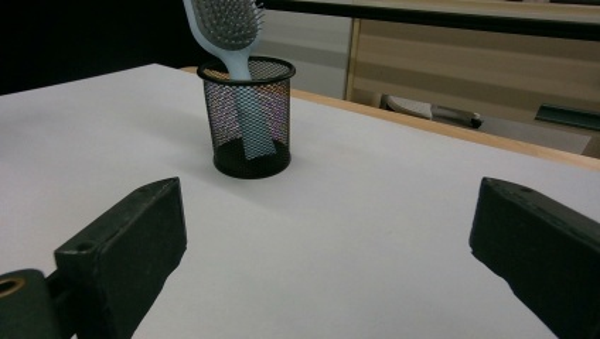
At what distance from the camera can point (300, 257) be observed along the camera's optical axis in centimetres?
22.1

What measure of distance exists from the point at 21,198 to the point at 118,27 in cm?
107.8

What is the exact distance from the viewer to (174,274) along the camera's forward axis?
204 millimetres

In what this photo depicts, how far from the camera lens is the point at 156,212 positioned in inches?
2.98

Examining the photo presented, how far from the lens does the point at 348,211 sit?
0.27 m

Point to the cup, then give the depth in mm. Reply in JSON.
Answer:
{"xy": [246, 117], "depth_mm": 272}

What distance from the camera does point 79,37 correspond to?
1000mm

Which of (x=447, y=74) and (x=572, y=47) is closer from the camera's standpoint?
(x=572, y=47)

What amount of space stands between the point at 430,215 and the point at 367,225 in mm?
60

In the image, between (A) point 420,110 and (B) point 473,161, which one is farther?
(A) point 420,110

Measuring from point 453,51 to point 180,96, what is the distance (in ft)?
3.85

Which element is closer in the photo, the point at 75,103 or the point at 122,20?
the point at 75,103

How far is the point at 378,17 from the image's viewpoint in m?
1.06

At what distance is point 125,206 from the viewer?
0.234 feet

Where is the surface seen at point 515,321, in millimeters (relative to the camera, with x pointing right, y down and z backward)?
(130, 92, -184)

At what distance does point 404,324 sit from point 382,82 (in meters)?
1.44

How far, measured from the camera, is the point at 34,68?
91.4 cm

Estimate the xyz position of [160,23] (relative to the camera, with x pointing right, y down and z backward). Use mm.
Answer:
(-567, -597, -1249)
